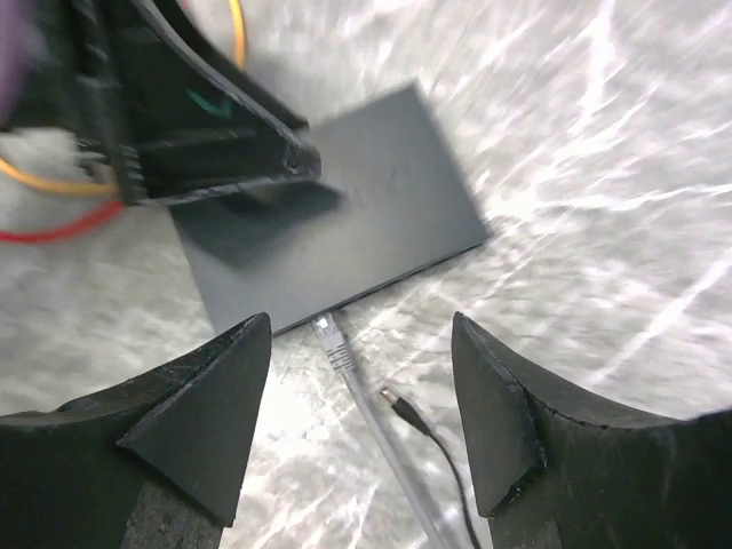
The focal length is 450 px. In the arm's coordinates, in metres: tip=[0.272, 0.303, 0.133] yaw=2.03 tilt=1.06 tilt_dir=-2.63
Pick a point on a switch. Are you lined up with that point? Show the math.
Switch: pixel (344, 206)
Spot straight below the gripper: (386, 339)
Error right in the picture ≈ -0.020 m
Error up in the picture ≈ 0.071 m
Picture right, in the arm's axes = (cos(yaw), sin(yaw)) = (cos(2.03), sin(2.03)) = (-0.443, 0.896)
Picture up, in the arm's axes = (-sin(yaw), cos(yaw)) = (-0.896, -0.443)
Move = error right * picture right + error up * picture up = -0.020 * (-0.443, 0.896) + 0.071 * (-0.896, -0.443) = (-0.055, -0.049) m
Goal = tip + move = (0.272, 0.303) + (-0.055, -0.049) = (0.217, 0.254) m
Length of the move = sqrt((-0.055)^2 + (-0.049)^2) = 0.074 m
Lined up (within 0.02 m)? 0.074 >= 0.02, so no
